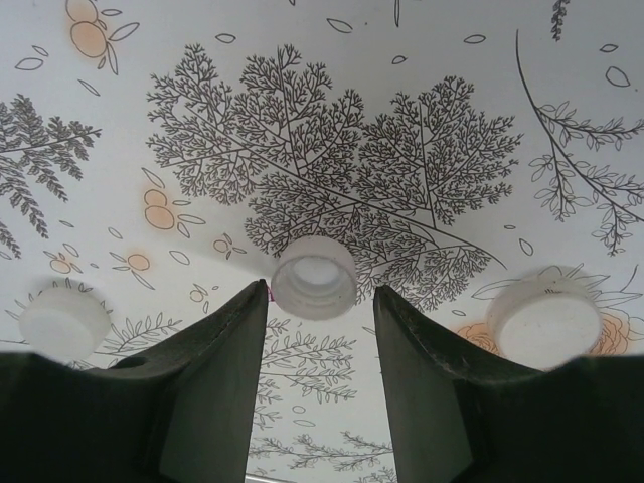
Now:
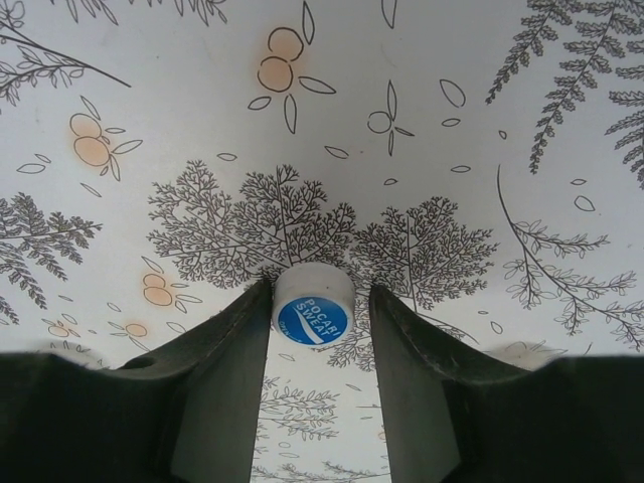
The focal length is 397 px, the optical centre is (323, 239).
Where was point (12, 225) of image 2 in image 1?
[12, 135]
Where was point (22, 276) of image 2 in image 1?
[23, 197]
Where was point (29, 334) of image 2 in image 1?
[31, 271]
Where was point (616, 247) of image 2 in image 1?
out of view
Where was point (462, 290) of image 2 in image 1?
[484, 197]
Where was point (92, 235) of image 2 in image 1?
[91, 144]
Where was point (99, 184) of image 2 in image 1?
[96, 80]
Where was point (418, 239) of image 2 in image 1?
[432, 133]
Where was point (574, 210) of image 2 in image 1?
[605, 87]
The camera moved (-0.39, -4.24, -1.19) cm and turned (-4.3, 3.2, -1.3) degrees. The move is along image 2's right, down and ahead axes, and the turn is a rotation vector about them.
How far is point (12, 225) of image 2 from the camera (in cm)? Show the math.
Same point in image 1: (12, 135)
Lens distortion: small
Without the rotation = (12, 135) rotated by (4.3, -3.2, 1.3) degrees = (-31, 89)
Parallax in y = 89 - 225 = -136 px
Pixels from centre = 89 - 239 = -150 px
Depth = (focal length × move down - pixels from centre × move ahead) / parallax = (397 × (-4.24) - (-150) × (-1.19)) / (-136) = (-1683.28 - 178.5) / (-136) = -1861.78 / (-136) = 13.7 cm
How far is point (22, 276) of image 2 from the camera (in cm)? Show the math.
Same point in image 1: (23, 197)
Lens distortion: small
Without the rotation = (23, 197) rotated by (4.3, -3.2, 1.3) degrees = (-16, 156)
Parallax in y = 156 - 276 = -120 px
Pixels from centre = 156 - 239 = -83 px
Depth = (focal length × move down - pixels from centre × move ahead) / parallax = (397 × (-4.24) - (-83) × (-1.19)) / (-120) = (-1683.28 - 98.77) / (-120) = -1782.05 / (-120) = 14.9 cm
